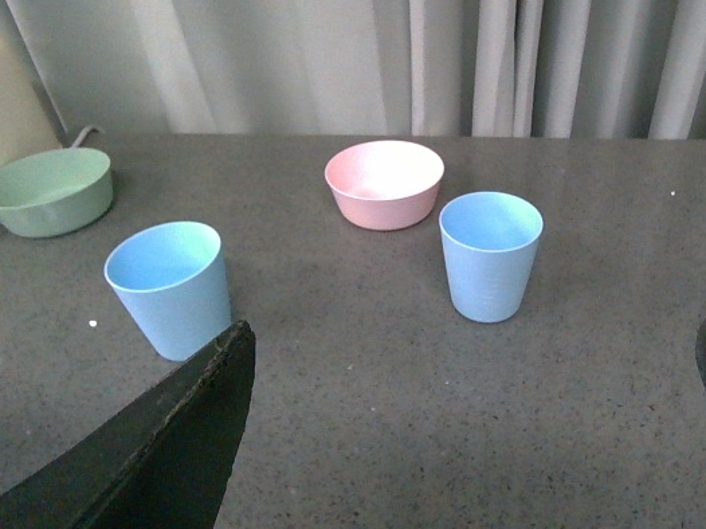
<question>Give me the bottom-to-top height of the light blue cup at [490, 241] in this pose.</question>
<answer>~3.2 inches</answer>
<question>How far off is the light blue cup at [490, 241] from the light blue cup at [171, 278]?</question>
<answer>~10.0 inches</answer>
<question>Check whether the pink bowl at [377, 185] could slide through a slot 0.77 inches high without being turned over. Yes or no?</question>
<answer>no</answer>
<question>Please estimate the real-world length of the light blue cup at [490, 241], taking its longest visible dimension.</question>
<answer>~4.0 inches</answer>
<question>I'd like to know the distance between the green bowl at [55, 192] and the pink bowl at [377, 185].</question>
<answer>~14.0 inches</answer>
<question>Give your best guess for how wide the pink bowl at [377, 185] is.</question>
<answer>~4.4 inches</answer>
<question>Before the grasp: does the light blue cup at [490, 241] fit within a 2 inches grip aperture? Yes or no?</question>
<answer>no</answer>
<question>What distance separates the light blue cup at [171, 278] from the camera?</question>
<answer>~16.1 inches</answer>
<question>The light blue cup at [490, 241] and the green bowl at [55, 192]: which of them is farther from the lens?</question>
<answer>the green bowl</answer>
